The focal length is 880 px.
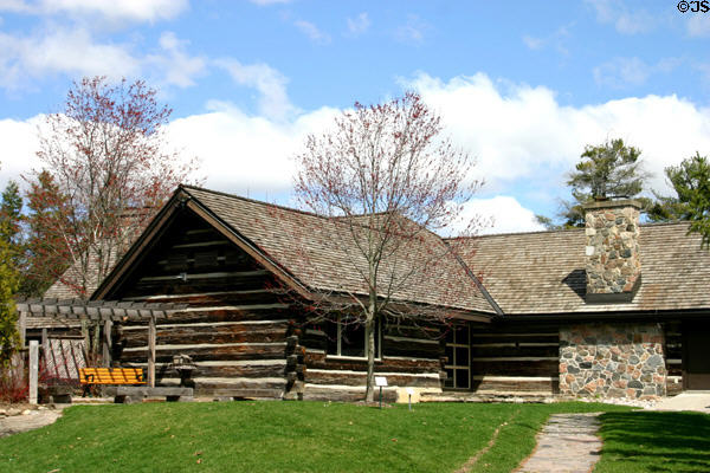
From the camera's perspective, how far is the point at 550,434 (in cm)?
1705

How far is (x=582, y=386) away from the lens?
84.5 feet

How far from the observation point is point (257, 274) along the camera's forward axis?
22.3m

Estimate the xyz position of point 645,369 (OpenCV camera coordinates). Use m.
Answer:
(8.27, 3.79, 24.92)

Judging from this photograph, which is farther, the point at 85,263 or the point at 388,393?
the point at 85,263

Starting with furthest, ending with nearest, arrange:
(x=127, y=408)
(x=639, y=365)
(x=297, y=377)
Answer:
(x=639, y=365)
(x=297, y=377)
(x=127, y=408)

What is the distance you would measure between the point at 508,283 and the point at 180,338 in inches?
456

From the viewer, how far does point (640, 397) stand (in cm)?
2478

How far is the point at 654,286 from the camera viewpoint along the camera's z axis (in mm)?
26094

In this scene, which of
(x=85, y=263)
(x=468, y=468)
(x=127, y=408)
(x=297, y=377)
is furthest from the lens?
(x=85, y=263)

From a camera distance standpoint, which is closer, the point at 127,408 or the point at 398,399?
the point at 127,408

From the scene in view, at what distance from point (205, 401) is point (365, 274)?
213 inches

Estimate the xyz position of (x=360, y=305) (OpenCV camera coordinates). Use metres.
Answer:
(0.13, 1.74, 22.03)

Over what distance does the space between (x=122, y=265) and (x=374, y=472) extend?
13261 millimetres

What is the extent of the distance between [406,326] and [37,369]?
10056mm

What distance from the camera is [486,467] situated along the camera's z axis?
13.4m

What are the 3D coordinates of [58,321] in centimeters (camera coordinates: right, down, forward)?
(-1107, 316, 3269)

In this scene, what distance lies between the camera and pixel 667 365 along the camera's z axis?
2498 centimetres

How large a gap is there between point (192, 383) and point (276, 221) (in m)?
5.20

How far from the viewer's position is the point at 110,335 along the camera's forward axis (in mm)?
24469

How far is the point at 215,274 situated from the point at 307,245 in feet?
8.44

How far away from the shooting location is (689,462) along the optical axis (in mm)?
13180

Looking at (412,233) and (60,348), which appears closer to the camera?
(412,233)
